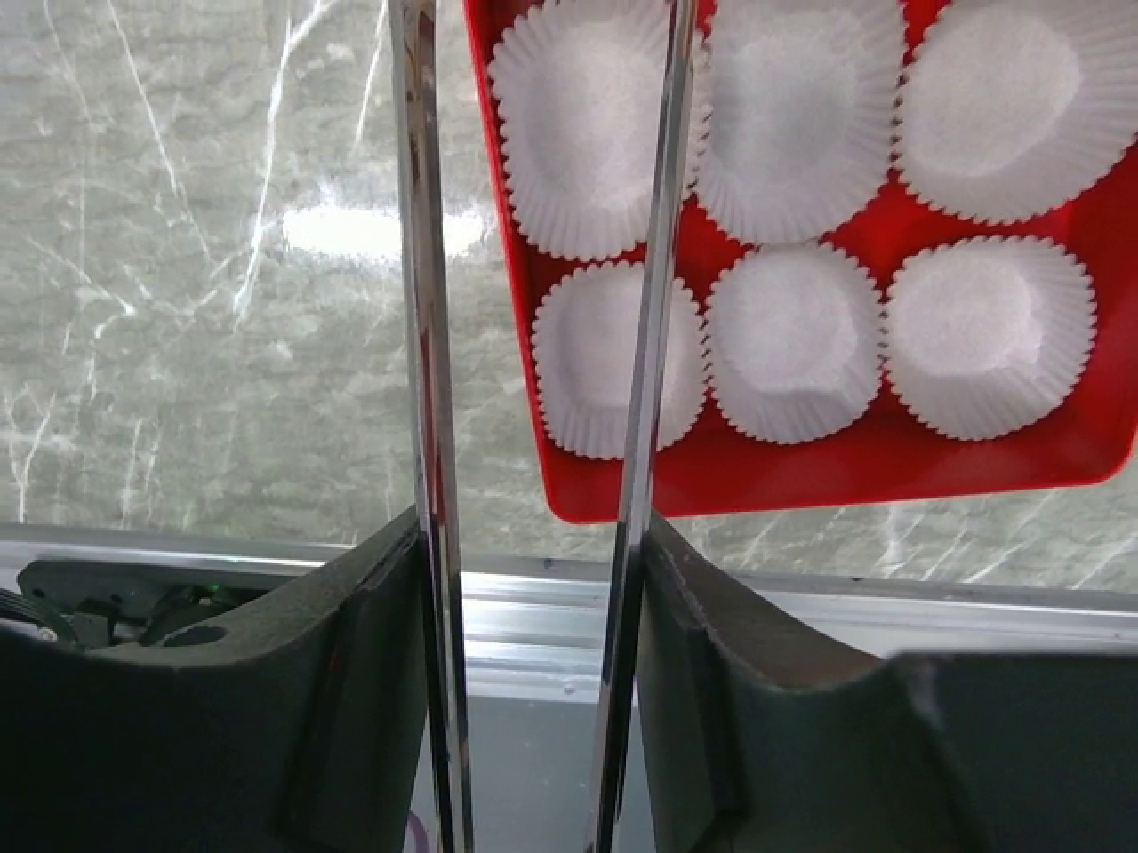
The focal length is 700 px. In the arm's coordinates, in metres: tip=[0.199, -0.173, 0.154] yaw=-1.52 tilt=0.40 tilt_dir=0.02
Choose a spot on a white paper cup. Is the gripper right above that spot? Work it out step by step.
White paper cup: pixel (989, 315)
Going straight down, the gripper lands at: (549, 330)
Error right in the picture ≈ 0.170 m
Error up in the picture ≈ 0.001 m
Picture right, in the arm's axes = (cos(yaw), sin(yaw)) = (cos(-1.52), sin(-1.52)) = (0.051, -0.999)
Picture up, in the arm's axes = (-sin(yaw), cos(yaw)) = (0.999, 0.051)
Move = error right × picture right + error up × picture up = 0.170 × (0.051, -0.999) + 0.001 × (0.999, 0.051) = (0.010, -0.170) m
New position = tip + move = (0.199, -0.173) + (0.010, -0.170) = (0.209, -0.343) m
Length of the move = √(0.010² + (-0.170)²) = 0.170 m
Lined up (within 0.02 m)? 0.170 ≥ 0.02, so no
